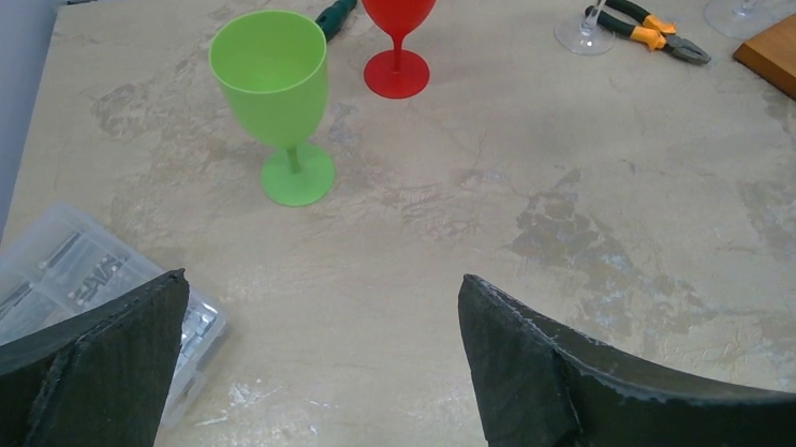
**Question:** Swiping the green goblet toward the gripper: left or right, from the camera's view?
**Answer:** right

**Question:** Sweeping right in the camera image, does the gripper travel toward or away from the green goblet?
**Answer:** away from

